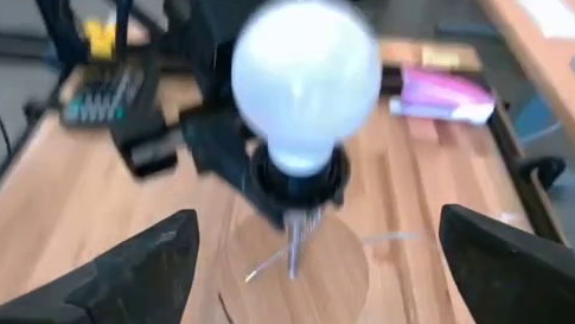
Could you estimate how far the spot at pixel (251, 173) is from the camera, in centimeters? Roughly 23.1 centimeters
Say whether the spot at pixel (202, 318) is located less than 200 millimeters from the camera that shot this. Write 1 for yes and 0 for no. 0
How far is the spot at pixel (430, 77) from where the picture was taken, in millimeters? Roughly 644 millimeters
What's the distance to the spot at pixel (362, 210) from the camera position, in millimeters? Roughly 524 millimeters
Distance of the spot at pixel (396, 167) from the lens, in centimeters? Roughly 58.2 centimeters
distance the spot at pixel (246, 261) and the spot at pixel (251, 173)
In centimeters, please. Roughly 23.1 centimeters
